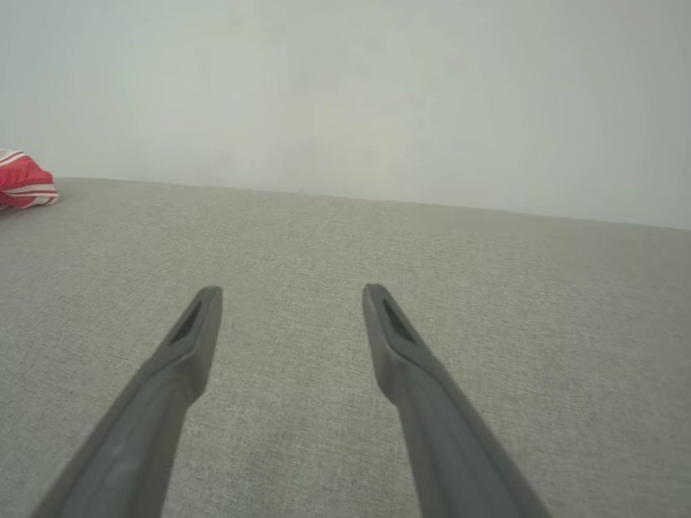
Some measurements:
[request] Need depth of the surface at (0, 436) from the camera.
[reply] 16.9 centimeters or so.
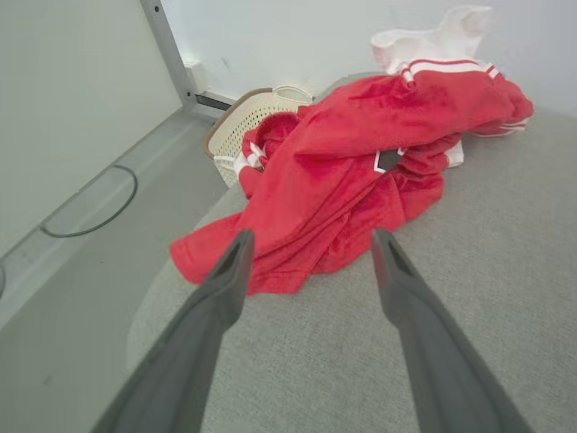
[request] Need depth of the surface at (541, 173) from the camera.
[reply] 27.3 centimeters or so.
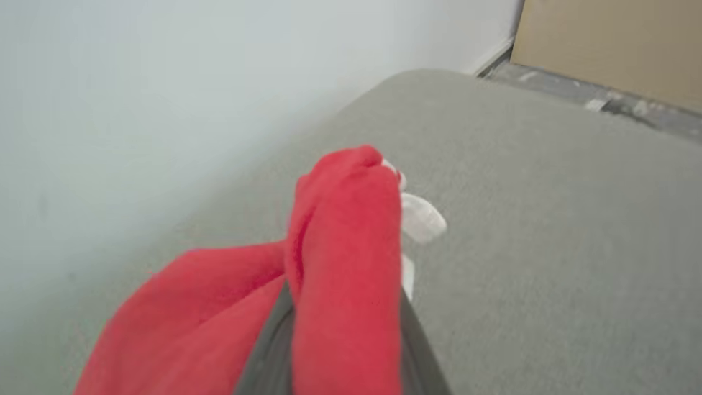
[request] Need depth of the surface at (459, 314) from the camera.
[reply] 22.8 centimeters or so.
